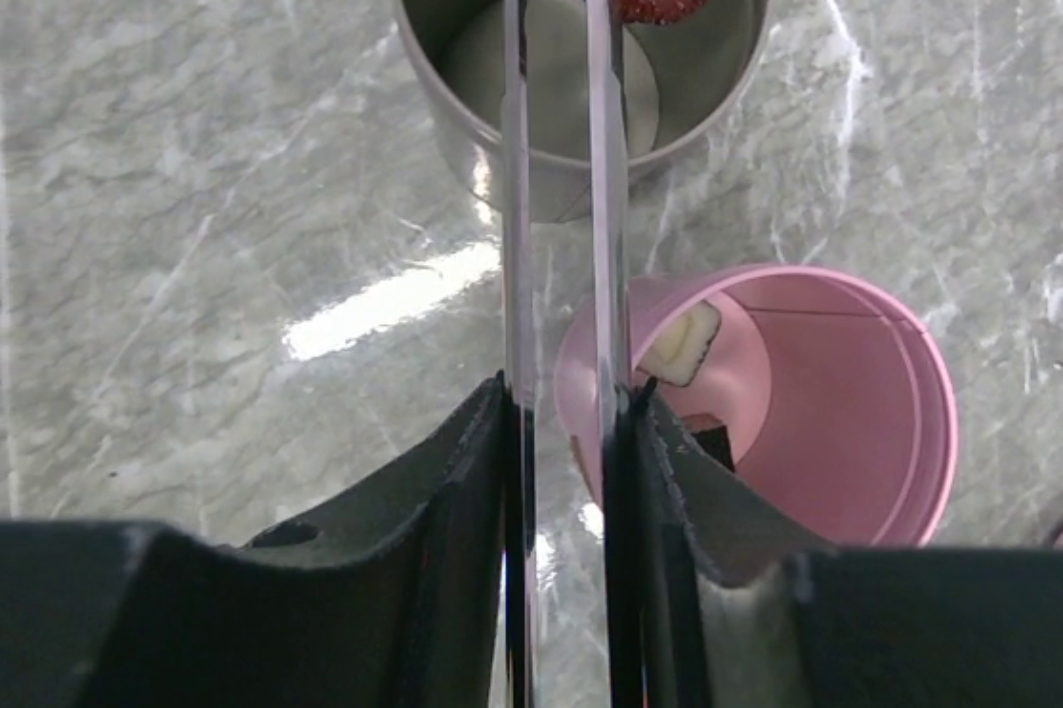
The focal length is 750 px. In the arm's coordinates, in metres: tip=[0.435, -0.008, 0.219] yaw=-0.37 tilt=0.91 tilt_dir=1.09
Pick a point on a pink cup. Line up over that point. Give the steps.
Pink cup: at (823, 374)
Going straight down, the gripper lands at: (576, 400)
Offset right in the image ≈ 0.109 m
Offset up in the image ≈ -0.003 m
Image right, in the arm's axes = (cos(yaw), sin(yaw)) = (cos(-0.37), sin(-0.37)) = (0.932, -0.362)
Image up, in the arm's axes = (-sin(yaw), cos(yaw)) = (0.362, 0.932)
Move = offset right · image right + offset up · image up = 0.109 · (0.932, -0.362) + (-0.003) · (0.362, 0.932) = (0.101, -0.042) m
New position = tip + move = (0.435, -0.008) + (0.101, -0.042) = (0.536, -0.050) m
Distance to move = √(0.101² + (-0.042)²) = 0.109 m
Lined up before moving (within 0.02 m)? 0.109 ≥ 0.02, so no
